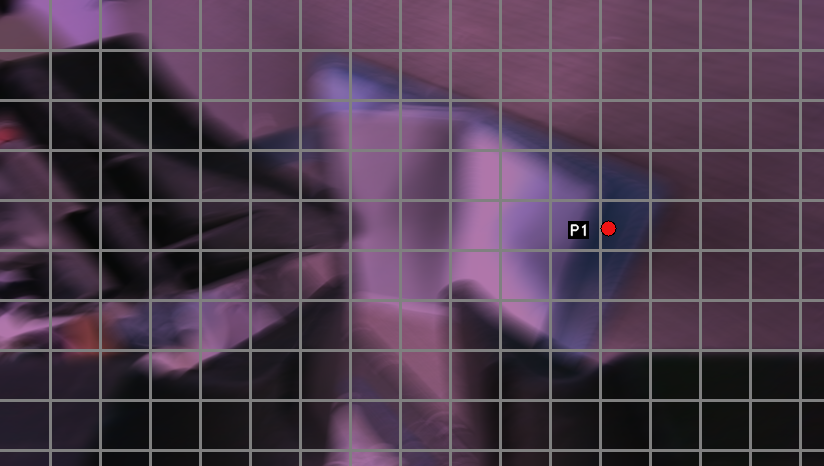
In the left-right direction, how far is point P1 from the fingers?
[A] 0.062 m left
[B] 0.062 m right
B

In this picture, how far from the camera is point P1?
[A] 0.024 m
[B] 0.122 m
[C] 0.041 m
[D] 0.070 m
B

